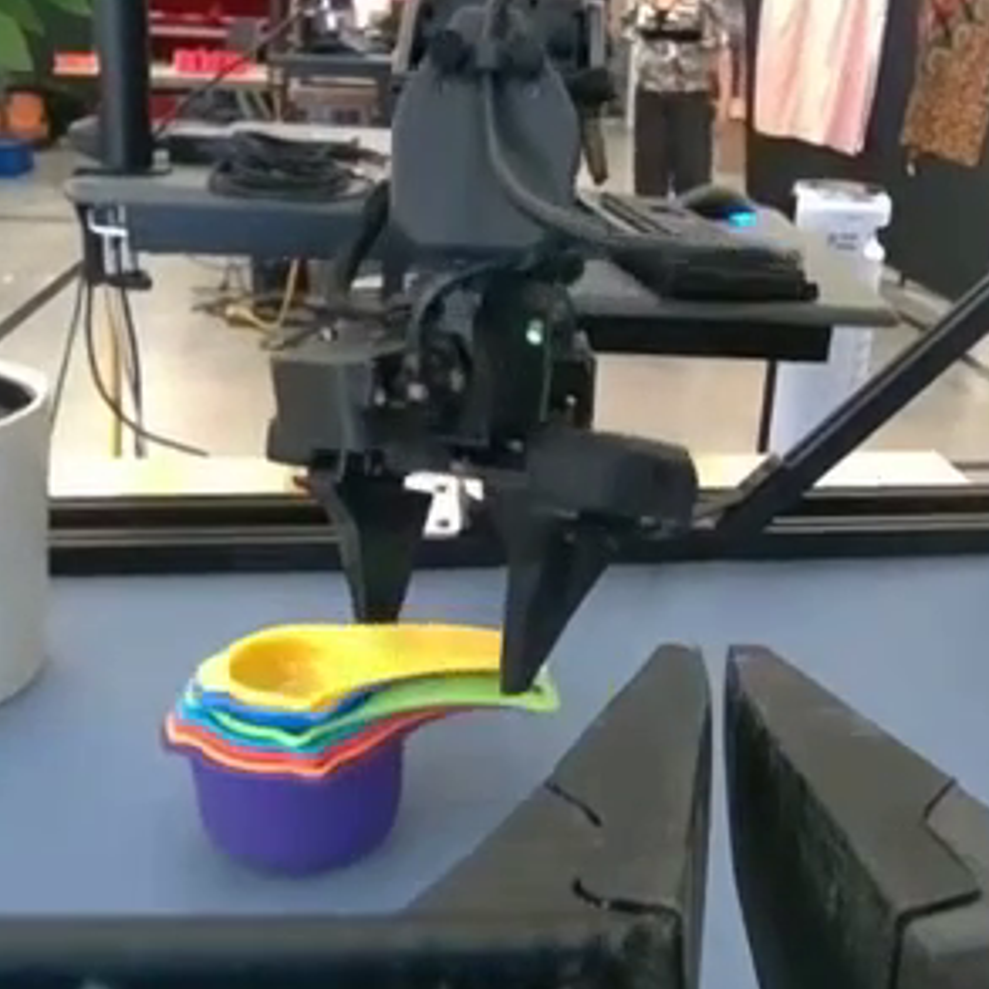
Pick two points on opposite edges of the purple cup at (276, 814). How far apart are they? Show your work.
True size ~ 7.2 cm
Endpoints: (205, 820), (397, 804)
Size in the image = sqrt((397 - 205)**2 + (820 - 804)**2) = 193 px
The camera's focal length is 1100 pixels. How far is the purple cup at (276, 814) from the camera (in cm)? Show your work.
Depth = focal length * true size / size in the image = 1100 * 7.2 / 193 = 41.0 cm
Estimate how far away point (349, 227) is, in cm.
97.8
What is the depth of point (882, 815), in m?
0.070
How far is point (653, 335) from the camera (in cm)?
104.3
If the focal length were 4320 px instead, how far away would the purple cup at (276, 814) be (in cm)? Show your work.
Depth = focal length * true size / size in the image = 4320 * 7.2 / 193 = 161.2 cm
